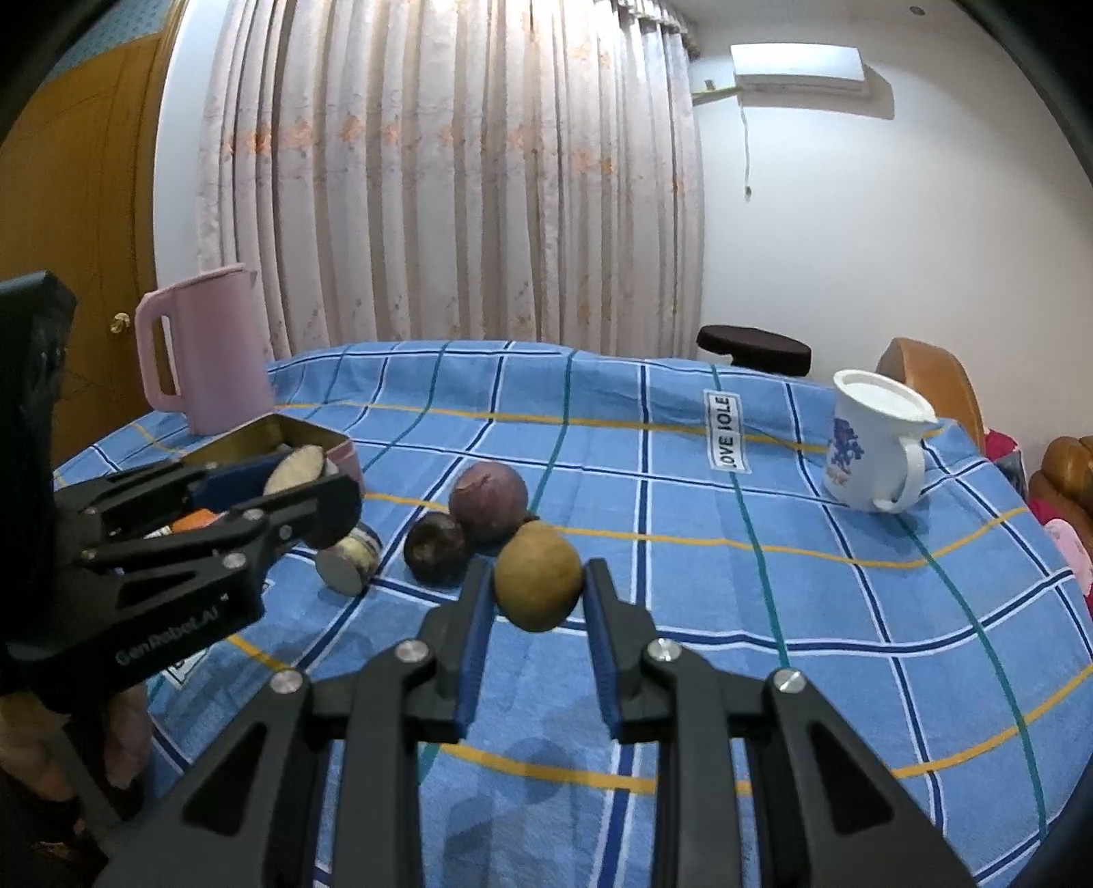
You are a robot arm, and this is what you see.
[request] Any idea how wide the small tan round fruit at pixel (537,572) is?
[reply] 2.6 centimetres.
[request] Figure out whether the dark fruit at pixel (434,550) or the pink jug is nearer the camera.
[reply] The dark fruit.
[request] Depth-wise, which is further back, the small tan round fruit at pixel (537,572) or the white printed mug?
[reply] The white printed mug.
